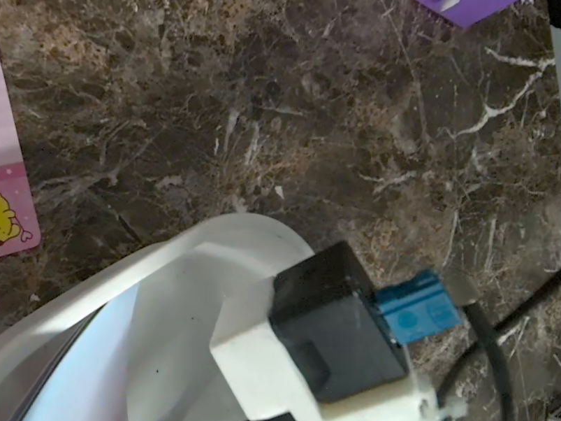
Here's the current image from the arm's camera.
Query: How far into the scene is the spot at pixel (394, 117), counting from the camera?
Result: The spot at pixel (394, 117) has a depth from the camera of 14.1 inches.
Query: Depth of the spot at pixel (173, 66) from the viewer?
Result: From the lens, the spot at pixel (173, 66) is about 9.3 inches away.
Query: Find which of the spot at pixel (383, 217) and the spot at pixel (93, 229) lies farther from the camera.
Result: Looking at the spot at pixel (383, 217) and the spot at pixel (93, 229), the one further back is the spot at pixel (383, 217).
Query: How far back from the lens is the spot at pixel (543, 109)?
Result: The distance between the lens and the spot at pixel (543, 109) is 19.9 inches.
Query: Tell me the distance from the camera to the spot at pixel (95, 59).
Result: The spot at pixel (95, 59) lies at roughly 8.1 inches from the camera.
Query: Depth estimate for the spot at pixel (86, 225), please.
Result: From where the picture was taken, the spot at pixel (86, 225) is about 7.9 inches away.
